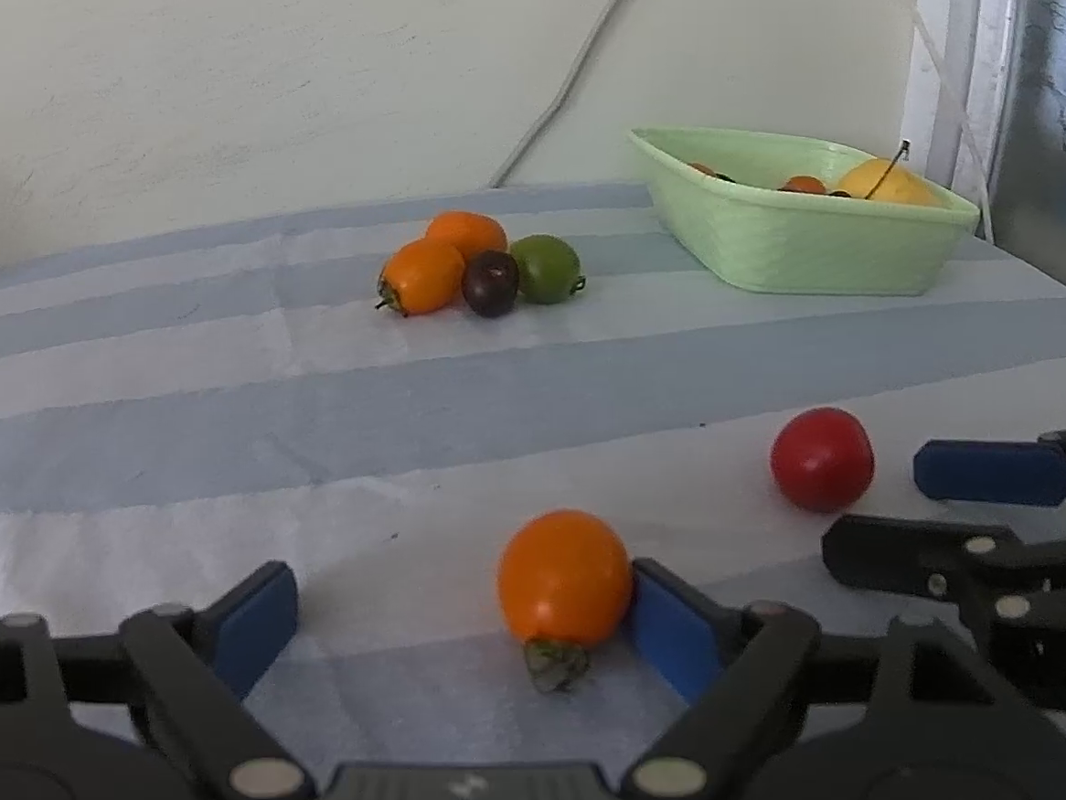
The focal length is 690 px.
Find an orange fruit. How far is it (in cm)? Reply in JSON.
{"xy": [561, 578], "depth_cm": 13.3}
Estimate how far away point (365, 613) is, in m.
0.16
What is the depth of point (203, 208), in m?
0.43
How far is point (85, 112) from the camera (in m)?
0.37
